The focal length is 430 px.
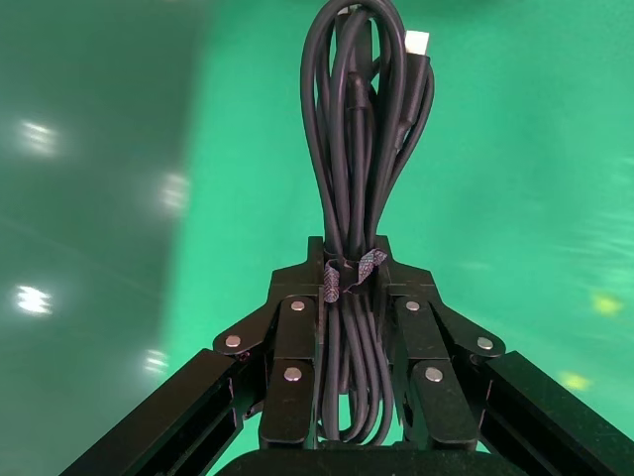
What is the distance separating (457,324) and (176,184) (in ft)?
1.028

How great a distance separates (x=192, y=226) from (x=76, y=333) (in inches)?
8.30

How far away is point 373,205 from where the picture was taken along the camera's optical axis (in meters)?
0.147

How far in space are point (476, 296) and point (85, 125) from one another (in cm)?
36.8

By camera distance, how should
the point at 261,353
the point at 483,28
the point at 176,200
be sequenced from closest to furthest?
1. the point at 261,353
2. the point at 483,28
3. the point at 176,200

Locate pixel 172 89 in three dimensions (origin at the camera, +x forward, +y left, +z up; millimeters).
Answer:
(356, 118, 121)

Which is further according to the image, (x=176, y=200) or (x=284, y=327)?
(x=176, y=200)

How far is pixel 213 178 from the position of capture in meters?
0.362

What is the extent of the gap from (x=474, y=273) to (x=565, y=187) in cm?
8.1

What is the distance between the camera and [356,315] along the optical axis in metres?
0.149

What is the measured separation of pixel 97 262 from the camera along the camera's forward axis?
0.432 metres

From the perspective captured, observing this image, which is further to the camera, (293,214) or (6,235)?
(6,235)

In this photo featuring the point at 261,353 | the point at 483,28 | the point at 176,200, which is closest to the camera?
the point at 261,353

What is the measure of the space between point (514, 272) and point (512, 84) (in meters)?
0.123

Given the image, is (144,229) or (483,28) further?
(144,229)

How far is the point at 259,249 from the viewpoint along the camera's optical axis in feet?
1.192

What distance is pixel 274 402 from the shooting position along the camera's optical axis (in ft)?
0.289

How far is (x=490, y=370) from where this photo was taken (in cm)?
9.9

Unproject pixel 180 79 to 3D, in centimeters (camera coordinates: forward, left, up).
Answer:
(35.1, 11.0, 12.8)

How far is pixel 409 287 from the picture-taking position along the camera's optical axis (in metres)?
0.133

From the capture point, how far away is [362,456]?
69 mm

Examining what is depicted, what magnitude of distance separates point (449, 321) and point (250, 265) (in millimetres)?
270

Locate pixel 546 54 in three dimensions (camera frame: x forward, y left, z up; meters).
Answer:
(0.259, -0.140, 0.112)
